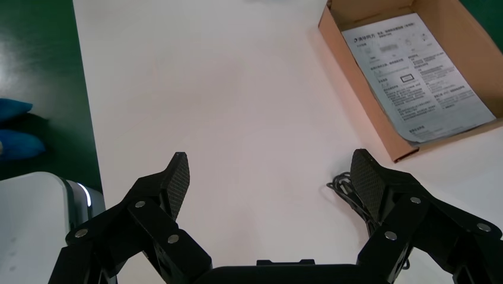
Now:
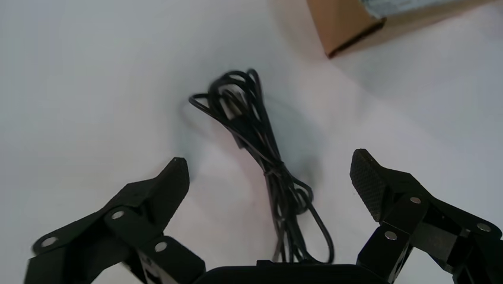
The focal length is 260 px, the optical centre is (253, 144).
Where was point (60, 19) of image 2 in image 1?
[271, 157]
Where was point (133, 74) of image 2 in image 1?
[300, 180]
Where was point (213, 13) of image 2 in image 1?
[335, 150]
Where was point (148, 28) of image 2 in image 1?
[306, 158]
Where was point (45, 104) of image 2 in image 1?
[265, 193]
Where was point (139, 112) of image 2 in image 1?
[303, 197]
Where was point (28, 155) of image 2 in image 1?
[258, 216]
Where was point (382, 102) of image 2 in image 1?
[439, 193]
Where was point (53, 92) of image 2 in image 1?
[268, 188]
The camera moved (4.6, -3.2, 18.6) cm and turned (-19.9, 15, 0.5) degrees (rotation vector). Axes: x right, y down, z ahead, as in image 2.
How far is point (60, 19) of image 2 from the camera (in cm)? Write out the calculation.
Same point in image 1: (271, 157)
Lens distortion: small
Corrected for the turn = (271, 157) rotated by (19.9, -15, -0.5) degrees = (201, 63)
Parallax in x = 201 − 60 = 141 px
Pixels from centre = 201 − 253 = -52 px
Depth = (focal length × move right − pixels from centre × move ahead) / parallax = (260 × 4.6 − (-52) × 18.6) / 141 = (1196 − (-967.2)) / 141 = 2163.2 / 141 = 15.3 cm
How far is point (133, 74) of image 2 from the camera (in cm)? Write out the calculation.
Same point in image 1: (300, 180)
Lens distortion: small
Corrected for the turn = (300, 180) rotated by (19.9, -15, -0.5) degrees = (231, 88)
Parallax in x = 231 − 133 = 98 px
Pixels from centre = 231 − 253 = -22 px
Depth = (focal length × move right − pixels from centre × move ahead) / parallax = (260 × 4.6 − (-22) × 18.6) / 98 = (1196 − (-409.2)) / 98 = 1605.2 / 98 = 16.4 cm
